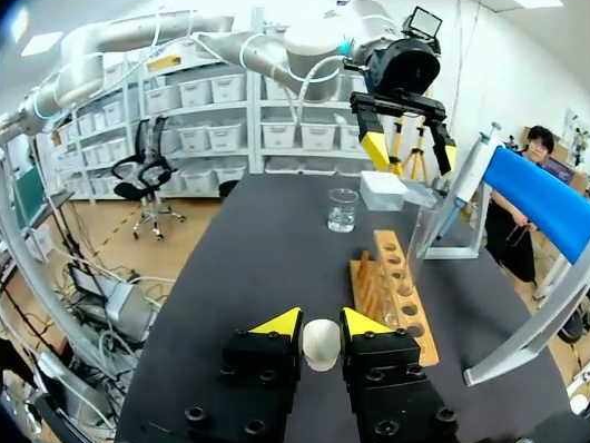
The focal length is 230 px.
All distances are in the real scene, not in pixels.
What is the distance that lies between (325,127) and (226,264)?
157.4 centimetres

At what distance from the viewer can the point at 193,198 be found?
7.746 feet

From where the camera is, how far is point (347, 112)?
6.416 feet

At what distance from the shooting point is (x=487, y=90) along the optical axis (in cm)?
171.8

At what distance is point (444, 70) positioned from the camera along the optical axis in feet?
5.63

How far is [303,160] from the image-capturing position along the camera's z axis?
2.18 meters

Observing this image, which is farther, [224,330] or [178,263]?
[178,263]

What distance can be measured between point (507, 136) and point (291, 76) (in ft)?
10.52

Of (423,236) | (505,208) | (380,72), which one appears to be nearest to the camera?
(423,236)

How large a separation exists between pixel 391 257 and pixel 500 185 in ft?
0.68

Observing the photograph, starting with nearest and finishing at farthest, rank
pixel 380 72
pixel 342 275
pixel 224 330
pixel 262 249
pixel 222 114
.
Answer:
1. pixel 380 72
2. pixel 224 330
3. pixel 342 275
4. pixel 262 249
5. pixel 222 114

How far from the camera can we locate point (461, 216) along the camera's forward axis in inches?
22.67

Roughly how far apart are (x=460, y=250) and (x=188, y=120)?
8.461 feet

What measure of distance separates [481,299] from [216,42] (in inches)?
33.94

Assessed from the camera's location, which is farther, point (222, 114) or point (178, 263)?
point (222, 114)

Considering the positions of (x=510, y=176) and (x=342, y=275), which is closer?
(x=510, y=176)

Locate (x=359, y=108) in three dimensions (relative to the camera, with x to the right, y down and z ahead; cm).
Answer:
(7.1, -13.2, 24.2)

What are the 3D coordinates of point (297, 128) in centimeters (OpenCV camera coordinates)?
(1.0, -77.2, 185.2)

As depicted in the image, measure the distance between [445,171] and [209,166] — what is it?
2225mm

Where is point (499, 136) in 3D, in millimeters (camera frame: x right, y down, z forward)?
(2516, -1111, 1966)

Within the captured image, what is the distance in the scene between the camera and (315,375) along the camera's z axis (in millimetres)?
252

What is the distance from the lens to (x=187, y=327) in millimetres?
310

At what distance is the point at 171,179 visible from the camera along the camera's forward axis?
2123mm
